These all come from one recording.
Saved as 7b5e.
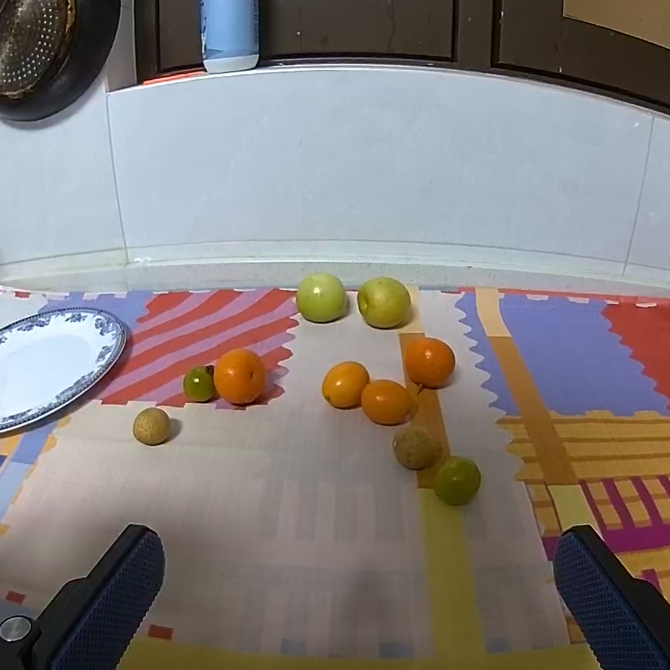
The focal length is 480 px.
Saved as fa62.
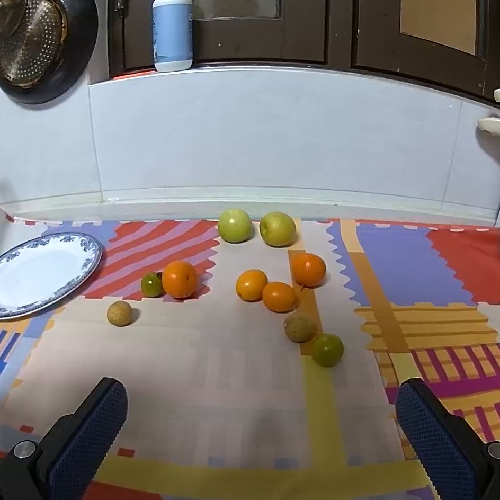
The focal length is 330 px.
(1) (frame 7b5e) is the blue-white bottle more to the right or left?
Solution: Left
